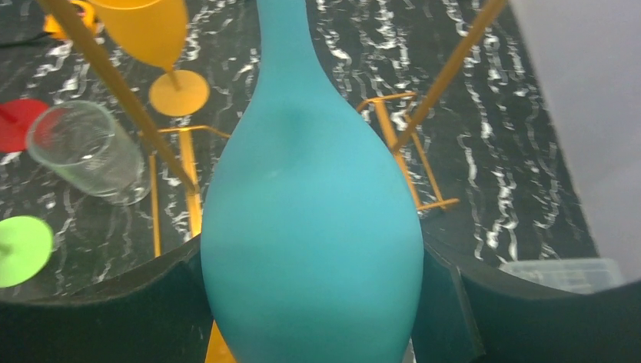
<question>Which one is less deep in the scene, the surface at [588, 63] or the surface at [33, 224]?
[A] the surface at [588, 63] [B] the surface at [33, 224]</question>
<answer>B</answer>
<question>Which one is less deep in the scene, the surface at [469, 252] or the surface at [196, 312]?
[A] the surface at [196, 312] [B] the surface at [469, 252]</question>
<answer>A</answer>
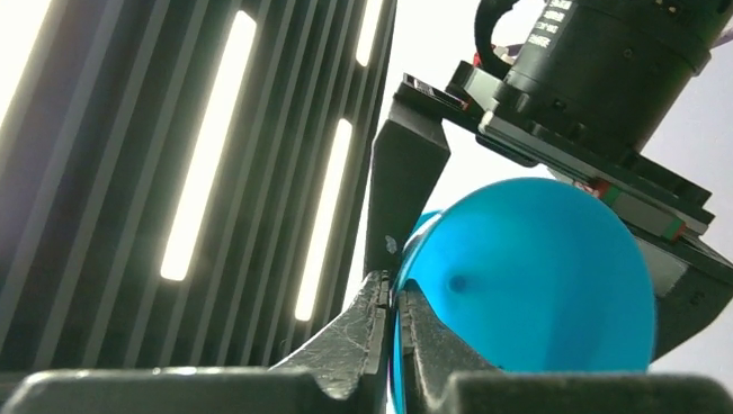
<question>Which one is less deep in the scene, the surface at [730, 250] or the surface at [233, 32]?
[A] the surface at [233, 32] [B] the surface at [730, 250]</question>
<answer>B</answer>
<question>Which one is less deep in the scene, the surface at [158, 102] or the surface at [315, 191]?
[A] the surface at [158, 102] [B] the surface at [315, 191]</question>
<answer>A</answer>
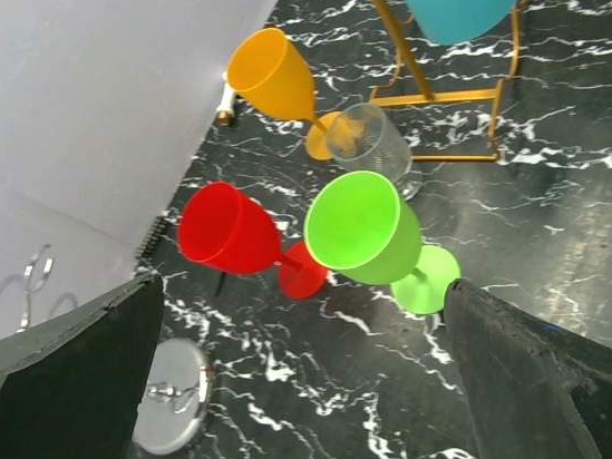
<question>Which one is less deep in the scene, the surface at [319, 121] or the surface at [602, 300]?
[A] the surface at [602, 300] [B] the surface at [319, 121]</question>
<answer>A</answer>
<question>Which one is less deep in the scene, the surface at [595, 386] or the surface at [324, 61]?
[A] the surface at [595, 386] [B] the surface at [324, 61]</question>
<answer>A</answer>
